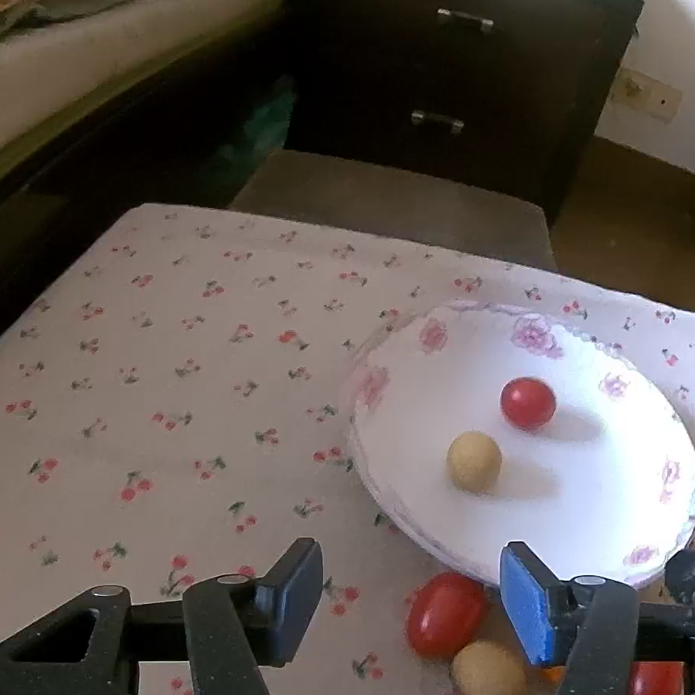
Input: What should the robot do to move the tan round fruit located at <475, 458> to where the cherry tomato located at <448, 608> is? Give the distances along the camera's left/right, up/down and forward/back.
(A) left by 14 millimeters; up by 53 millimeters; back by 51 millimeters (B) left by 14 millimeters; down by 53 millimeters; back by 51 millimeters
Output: B
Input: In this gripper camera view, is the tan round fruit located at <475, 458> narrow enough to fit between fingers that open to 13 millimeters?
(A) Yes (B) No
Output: B
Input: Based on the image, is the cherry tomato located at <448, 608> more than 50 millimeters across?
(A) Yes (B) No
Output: B
